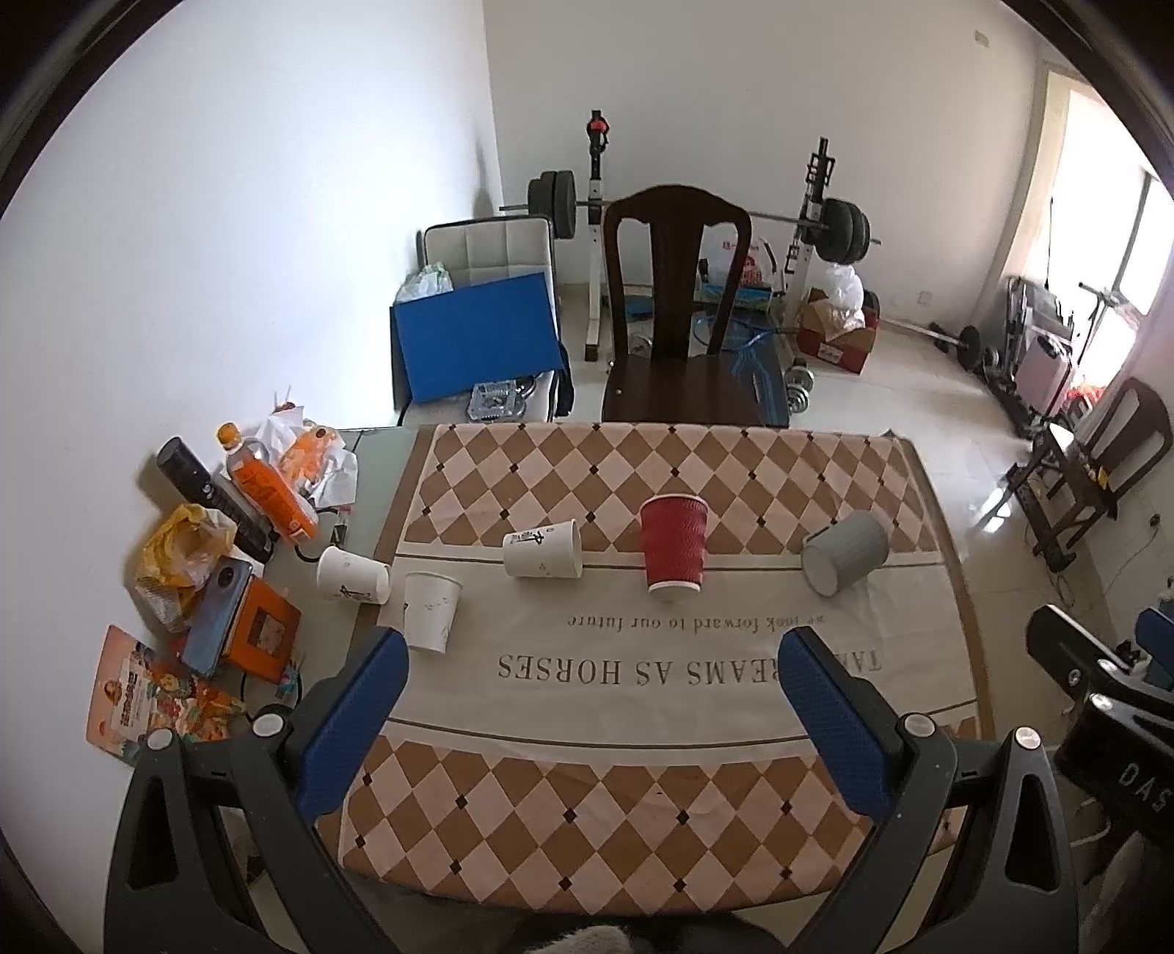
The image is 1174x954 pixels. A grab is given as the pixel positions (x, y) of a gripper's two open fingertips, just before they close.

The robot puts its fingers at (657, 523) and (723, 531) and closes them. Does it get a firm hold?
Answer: No

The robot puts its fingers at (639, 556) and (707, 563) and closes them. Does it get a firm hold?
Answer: Yes

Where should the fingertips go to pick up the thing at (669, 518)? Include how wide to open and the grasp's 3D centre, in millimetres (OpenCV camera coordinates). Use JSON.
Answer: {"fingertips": [[638, 546], [707, 556]], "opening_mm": 86, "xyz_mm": [102, 65, 542]}

